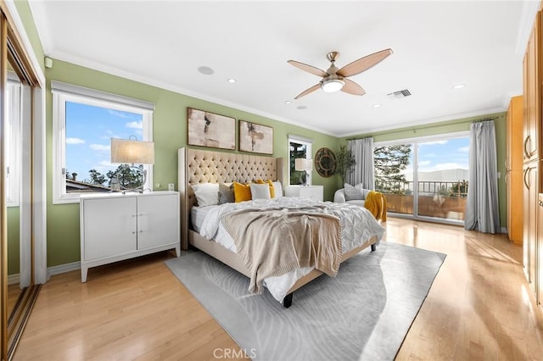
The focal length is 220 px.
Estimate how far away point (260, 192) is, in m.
3.617
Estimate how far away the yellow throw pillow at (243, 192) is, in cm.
350.2
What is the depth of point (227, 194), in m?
3.508
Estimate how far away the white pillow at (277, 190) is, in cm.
450.0
